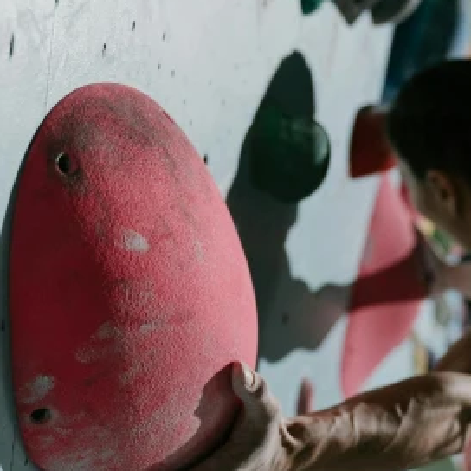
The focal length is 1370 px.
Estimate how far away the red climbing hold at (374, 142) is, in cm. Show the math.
Opposite edges: (371, 105), (371, 176)
True span ~ 9.2 cm
Span in the image = 176 - 105 = 71 px
Distance = focal length * true span / span in the image = 1370 * 9.2 / 71 = 177.5 cm
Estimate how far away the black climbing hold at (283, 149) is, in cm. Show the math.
Opposite edges: (287, 112), (287, 204)
True span ~ 9.4 cm
Span in the image = 204 - 112 = 92 px
Distance = focal length * true span / span in the image = 1370 * 9.4 / 92 = 140.0 cm
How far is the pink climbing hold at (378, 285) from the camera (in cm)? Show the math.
Opposite edges: (399, 188), (344, 397)
True span ~ 29.9 cm
Span in the image = sqrt((399 - 344)**2 + (397 - 188)**2) = 216 px
Distance = focal length * true span / span in the image = 1370 * 29.9 / 216 = 189.6 cm
